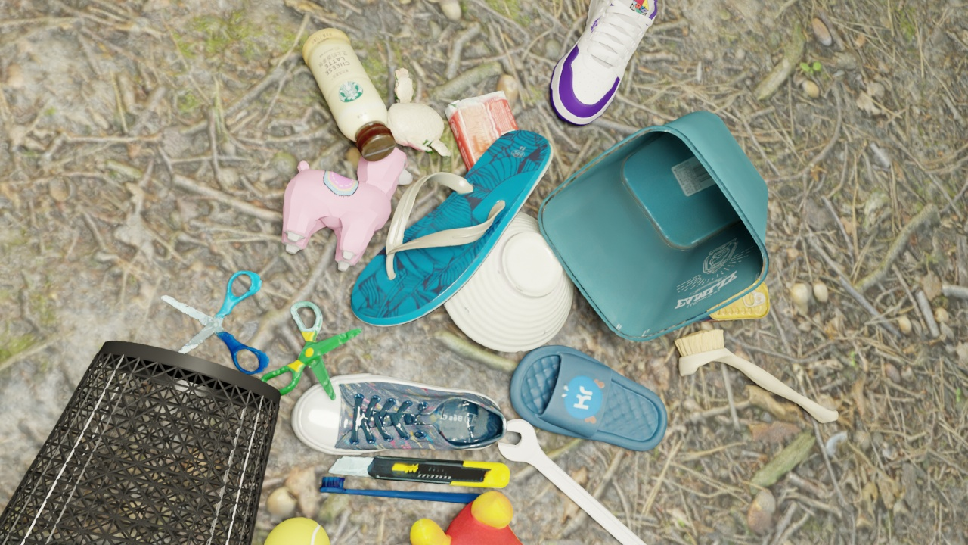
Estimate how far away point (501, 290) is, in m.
0.758
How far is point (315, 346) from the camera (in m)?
0.724
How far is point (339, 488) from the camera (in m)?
0.750
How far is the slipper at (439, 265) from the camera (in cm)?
76.1
